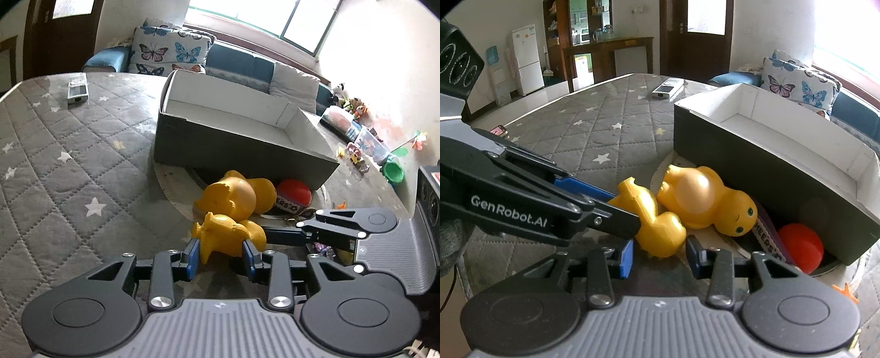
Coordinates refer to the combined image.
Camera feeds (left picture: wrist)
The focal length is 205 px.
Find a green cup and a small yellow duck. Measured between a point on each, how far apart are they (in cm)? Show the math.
Green cup: pixel (393, 174), depth ~ 148.0 cm
Small yellow duck: pixel (228, 237), depth ~ 15.3 cm
Difference across the image ~ 171.2 cm
Depth difference = 148.0 - 15.3 = 132.7 cm
Distance = sqrt(difference across the image**2 + depth difference**2) = sqrt(171.2**2 + 132.7**2) = 216.6 cm
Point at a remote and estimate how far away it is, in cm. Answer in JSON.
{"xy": [77, 89], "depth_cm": 29.4}
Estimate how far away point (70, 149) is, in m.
0.21
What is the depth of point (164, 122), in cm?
20.8
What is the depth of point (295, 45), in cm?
224.4
